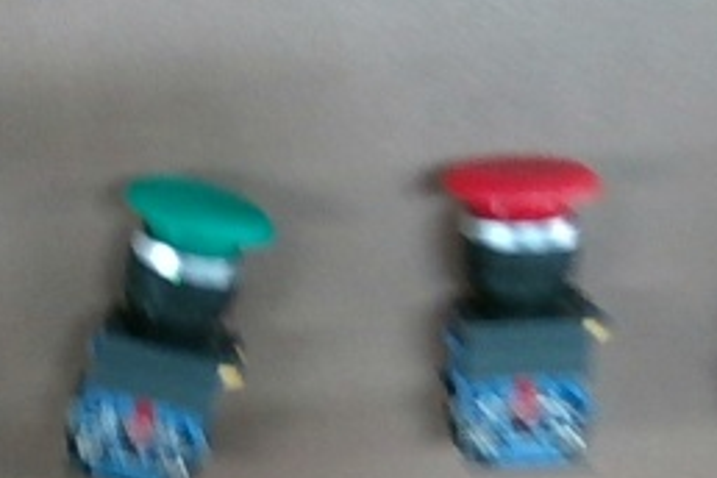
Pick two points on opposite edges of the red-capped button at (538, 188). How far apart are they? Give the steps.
True size ≈ 3.7 cm
Opposite edges: (446, 188), (598, 188)
Size in pixels = 598 − 446 = 152 px
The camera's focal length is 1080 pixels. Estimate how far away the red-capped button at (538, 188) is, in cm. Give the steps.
Distance from the camera = focal length × true size / size in pixels = 1080 × 3.7 / 152 = 26.3 cm
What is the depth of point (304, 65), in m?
0.277
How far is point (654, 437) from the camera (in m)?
0.305
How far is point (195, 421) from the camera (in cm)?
27.6
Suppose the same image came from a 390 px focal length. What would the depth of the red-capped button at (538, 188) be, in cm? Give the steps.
Distance from the camera = focal length × true size / size in pixels = 390 × 3.7 / 152 = 9.5 cm
